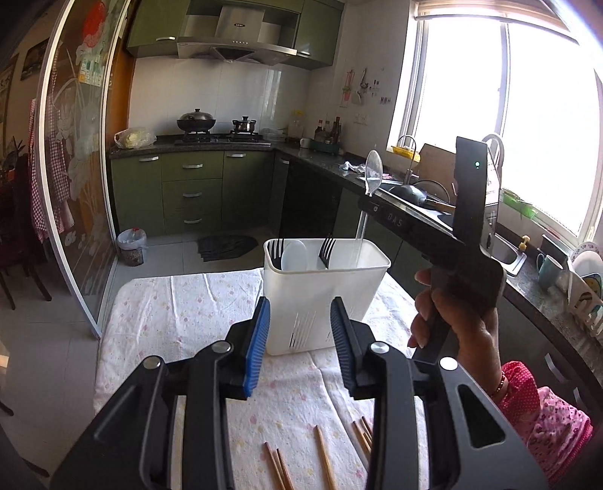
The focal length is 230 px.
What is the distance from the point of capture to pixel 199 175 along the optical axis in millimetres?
1544

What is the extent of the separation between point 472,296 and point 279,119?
7.831 feet

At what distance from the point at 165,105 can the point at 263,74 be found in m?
0.959

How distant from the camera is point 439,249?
13.5cm

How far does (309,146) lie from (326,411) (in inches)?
75.93

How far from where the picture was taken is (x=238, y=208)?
6.069 ft

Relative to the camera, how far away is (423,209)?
2.607 ft

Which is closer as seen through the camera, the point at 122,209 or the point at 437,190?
the point at 437,190

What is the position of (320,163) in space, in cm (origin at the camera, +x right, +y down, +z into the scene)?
(11.9, -48.4, 127.7)

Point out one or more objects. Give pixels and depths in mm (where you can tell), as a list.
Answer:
- white rice spoon [295,255]: 276 mm
- glass sliding door [75,170]
- flowered tablecloth [181,313]: 336 mm
- white utensil caddy [324,298]: 256 mm

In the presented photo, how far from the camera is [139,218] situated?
1.475m

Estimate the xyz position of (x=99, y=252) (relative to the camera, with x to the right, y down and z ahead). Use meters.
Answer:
(-1.263, 0.032, 1.061)

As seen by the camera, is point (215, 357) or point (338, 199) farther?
point (338, 199)

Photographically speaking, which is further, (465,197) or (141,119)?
(141,119)

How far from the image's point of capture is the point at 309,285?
0.238 m

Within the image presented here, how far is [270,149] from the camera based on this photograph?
167.8cm

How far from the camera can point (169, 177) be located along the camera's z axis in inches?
56.71

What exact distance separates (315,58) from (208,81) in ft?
3.197
